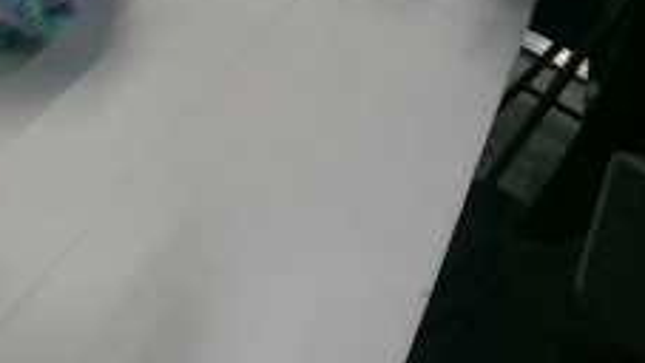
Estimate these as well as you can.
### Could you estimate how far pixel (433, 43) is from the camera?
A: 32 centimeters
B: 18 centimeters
A

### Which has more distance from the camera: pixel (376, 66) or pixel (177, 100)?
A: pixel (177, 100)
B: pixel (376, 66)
B

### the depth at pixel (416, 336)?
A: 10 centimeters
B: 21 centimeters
B

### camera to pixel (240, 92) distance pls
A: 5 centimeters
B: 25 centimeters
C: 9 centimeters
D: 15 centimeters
B

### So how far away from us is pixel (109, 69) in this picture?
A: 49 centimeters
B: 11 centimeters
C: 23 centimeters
C

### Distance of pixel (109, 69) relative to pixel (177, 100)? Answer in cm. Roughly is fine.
3 centimeters.

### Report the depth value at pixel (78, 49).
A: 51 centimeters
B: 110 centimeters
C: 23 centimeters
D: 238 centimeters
C

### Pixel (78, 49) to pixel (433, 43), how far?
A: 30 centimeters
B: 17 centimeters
B

